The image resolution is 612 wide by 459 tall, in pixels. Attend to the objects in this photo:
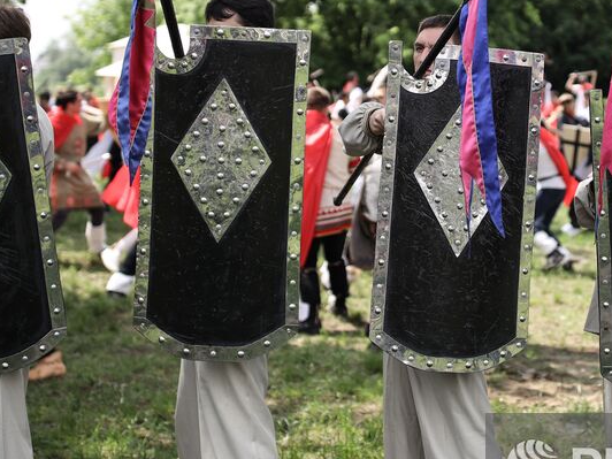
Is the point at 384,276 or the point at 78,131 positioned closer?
the point at 384,276

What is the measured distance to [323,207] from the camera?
890 cm

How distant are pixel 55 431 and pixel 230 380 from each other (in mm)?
2330

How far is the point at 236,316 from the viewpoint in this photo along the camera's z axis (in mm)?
4136

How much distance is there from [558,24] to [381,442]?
3050cm

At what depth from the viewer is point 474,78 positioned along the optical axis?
3.74m

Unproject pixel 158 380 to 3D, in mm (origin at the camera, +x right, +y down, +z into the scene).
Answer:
(-838, 864, 7476)

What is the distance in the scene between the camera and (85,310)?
31.2ft

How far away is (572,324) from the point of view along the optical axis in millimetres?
9161

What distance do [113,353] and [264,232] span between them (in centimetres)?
424

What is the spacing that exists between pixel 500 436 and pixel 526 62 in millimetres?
2655

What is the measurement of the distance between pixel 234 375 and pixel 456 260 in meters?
0.83

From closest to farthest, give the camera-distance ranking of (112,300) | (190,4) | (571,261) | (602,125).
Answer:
1. (602,125)
2. (112,300)
3. (571,261)
4. (190,4)

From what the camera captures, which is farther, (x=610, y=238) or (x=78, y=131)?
(x=78, y=131)

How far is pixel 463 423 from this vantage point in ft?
13.6

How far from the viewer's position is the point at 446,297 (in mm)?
4049

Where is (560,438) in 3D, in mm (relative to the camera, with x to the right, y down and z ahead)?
(1270, 1047, 6174)

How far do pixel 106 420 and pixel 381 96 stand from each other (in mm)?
2136

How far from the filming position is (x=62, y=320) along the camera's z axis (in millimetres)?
4280

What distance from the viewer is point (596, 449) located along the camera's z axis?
6.06 m

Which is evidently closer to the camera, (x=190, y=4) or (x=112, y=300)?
(x=112, y=300)

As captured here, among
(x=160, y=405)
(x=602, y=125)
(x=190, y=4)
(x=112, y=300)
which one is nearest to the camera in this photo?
(x=602, y=125)

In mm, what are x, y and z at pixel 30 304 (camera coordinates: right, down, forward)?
(-874, 234, 4196)
